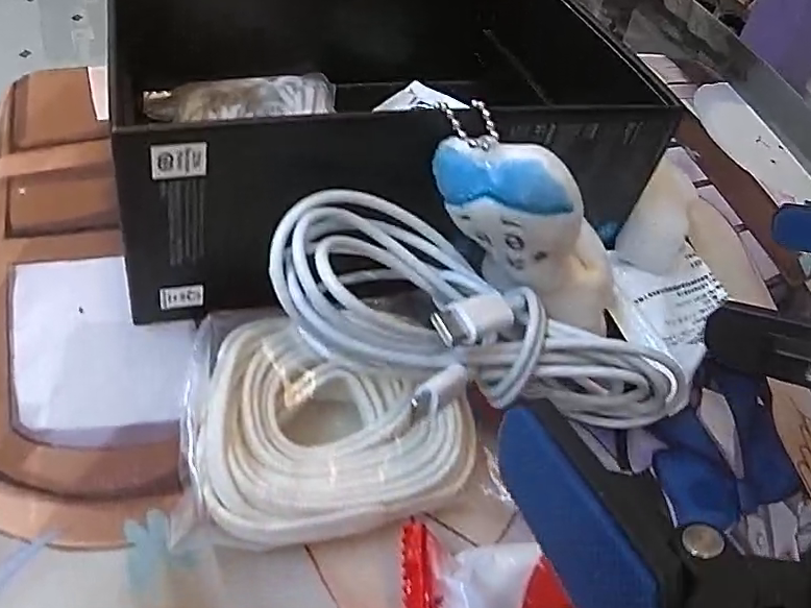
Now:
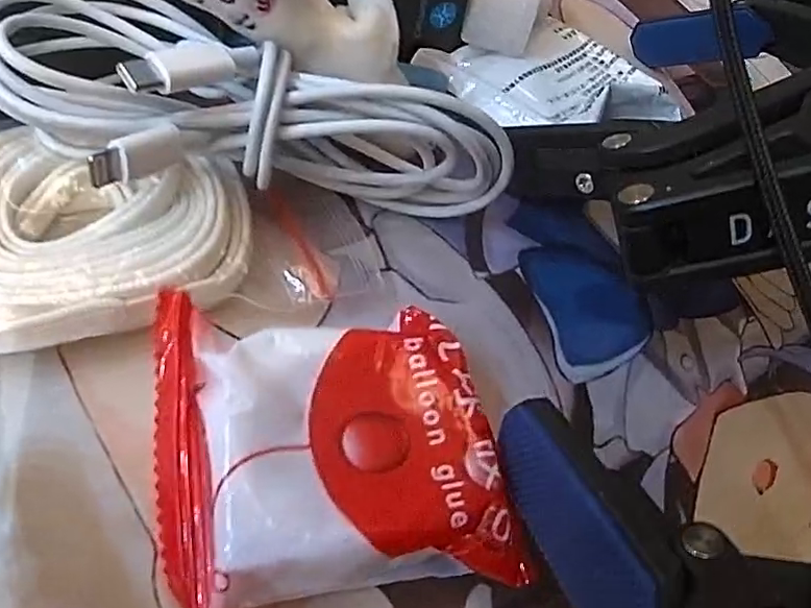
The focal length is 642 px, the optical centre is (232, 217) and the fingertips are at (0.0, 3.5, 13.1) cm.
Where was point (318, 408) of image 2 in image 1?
out of view
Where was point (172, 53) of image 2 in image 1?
[472, 305]
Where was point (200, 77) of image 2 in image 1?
[491, 328]
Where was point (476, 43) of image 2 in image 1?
[620, 254]
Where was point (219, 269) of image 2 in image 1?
[454, 480]
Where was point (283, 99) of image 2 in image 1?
[542, 346]
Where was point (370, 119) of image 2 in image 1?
[601, 366]
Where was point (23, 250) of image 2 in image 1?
[294, 454]
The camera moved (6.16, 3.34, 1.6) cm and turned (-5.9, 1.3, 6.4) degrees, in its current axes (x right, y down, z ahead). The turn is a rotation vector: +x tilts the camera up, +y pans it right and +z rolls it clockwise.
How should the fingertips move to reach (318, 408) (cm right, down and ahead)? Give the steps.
Match in image 1: out of view, so can't triangulate
Estimated depth ≈ 10.6 cm
Right of the camera ≈ 1.5 cm
Down from the camera ≈ 3.3 cm
From the fingertips = (right, down, depth) − fingertips = (1.5, 3.3, 10.6) − (0.0, 3.5, 13.1) = (1.5, -0.2, -2.5) cm
Between the fingers? yes
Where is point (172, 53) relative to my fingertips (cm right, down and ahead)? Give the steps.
Match in image 1: (472, 305)
Lens distortion: small
Corrected for the turn = (472, 305) rotated by (5.9, -1.3, -6.4) degrees = (459, 212)
Disparity in x = 459 − 172 = 287 px
Pixels from centre = 459 − 232 = 227 px
Depth = (focal length × move right − pixels from centre × move ahead) ÷ disparity = (642 × 6.16 − 227 × 1.6) ÷ 287 = (3954.72 − 363.2) ÷ 287 = 3591.52 ÷ 287 = 12.5 cm
Right of the camera = (x − centre x) × depth ÷ focal length = (172 − 232) × 12.5 ÷ 642 = -1.2 cm
Down from the camera = (y − centre y) × depth ÷ focal length = (53 − 217) × 12.5 ÷ 642 = -3.2 cm
From the fingertips = (right, down, depth) − fingertips = (-1.2, -3.2, 12.5) − (0.0, 3.5, 13.1) = (-1.2, -6.7, -0.6) cm
Between the fingers? no
